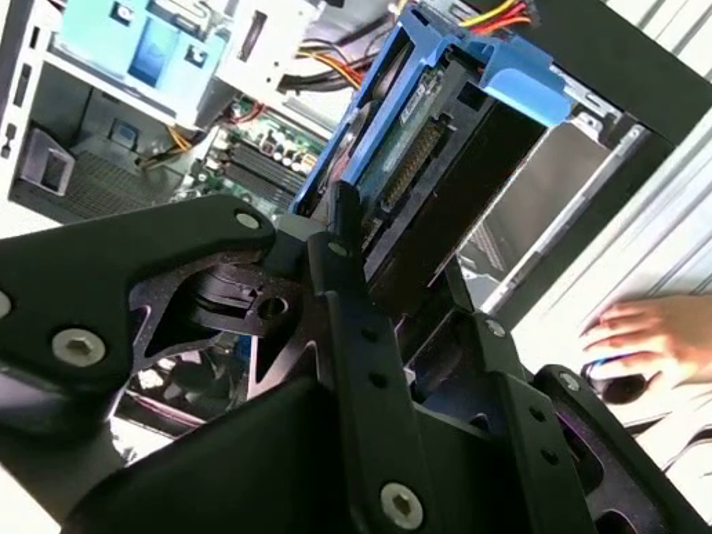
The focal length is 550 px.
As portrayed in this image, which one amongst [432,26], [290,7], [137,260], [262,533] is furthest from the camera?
[290,7]

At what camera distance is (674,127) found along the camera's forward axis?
0.314 metres

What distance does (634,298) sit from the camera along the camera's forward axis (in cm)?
57.6

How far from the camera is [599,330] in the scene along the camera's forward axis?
0.569 metres

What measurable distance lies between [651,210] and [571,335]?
157 millimetres

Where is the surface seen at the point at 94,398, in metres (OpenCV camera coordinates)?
(-0.031, 0.016, 0.064)

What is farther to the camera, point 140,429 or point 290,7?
point 140,429

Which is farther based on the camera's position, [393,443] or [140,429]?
[140,429]

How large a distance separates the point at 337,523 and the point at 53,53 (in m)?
0.326

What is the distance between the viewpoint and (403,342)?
14.1cm

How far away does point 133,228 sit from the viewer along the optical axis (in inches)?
3.59

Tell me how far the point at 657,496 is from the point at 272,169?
42.8cm

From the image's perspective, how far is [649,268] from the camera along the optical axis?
55.9cm

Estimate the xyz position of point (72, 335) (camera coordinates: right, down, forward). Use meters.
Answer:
(-0.036, 0.009, 0.068)

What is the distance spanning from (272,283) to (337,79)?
33.9 centimetres

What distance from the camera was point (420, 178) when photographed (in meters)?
0.132

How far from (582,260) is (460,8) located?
34.6cm

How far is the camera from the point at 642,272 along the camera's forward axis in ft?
1.840

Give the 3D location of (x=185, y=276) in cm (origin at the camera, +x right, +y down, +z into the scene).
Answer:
(-3.0, 0.2, 9.5)

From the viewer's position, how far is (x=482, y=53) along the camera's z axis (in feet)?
0.420

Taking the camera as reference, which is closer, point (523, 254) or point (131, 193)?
point (523, 254)

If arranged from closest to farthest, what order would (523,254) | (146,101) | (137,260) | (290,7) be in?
(137,260), (290,7), (146,101), (523,254)

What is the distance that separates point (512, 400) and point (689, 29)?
487 mm
